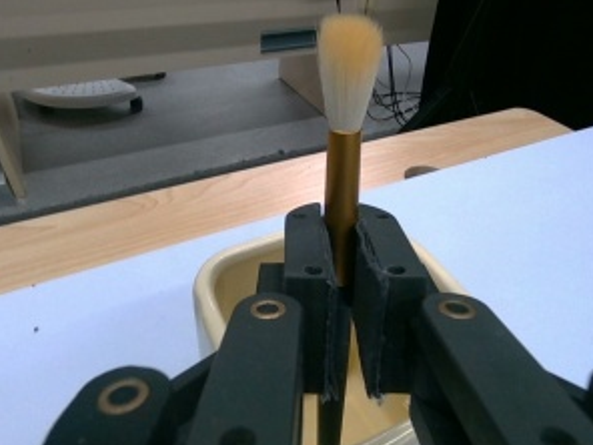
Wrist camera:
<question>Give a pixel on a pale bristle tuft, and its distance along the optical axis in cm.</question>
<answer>[343, 127], 9.4 cm</answer>
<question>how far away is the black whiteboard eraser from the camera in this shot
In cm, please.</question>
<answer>No black whiteboard eraser visible.</answer>
